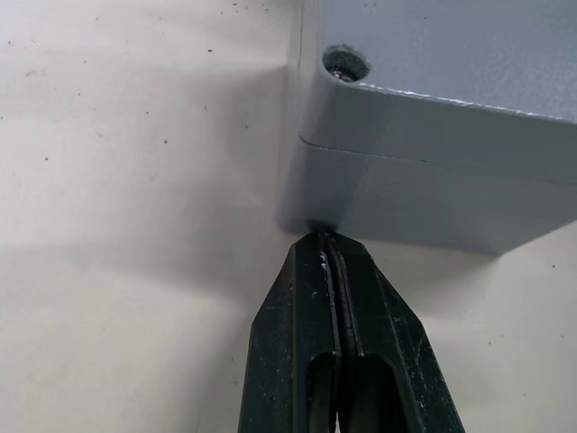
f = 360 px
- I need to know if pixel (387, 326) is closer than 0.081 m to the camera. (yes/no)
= Yes
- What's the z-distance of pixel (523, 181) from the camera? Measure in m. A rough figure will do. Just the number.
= 0.07
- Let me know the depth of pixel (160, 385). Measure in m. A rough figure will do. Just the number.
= 0.08
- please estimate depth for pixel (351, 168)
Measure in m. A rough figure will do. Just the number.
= 0.07
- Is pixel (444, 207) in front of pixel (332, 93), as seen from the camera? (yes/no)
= No
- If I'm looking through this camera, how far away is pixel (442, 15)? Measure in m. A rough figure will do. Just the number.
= 0.06
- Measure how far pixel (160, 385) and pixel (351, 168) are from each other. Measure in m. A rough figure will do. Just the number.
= 0.06
